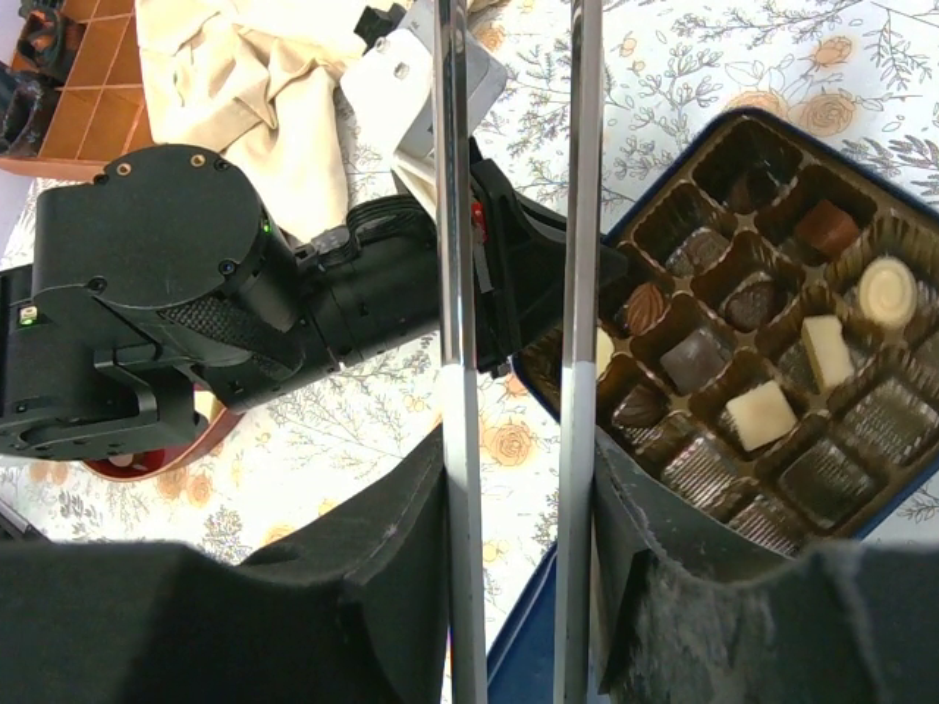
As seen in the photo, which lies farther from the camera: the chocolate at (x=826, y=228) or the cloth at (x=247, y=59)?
The cloth
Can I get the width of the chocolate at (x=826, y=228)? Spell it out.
Twenty-five millimetres
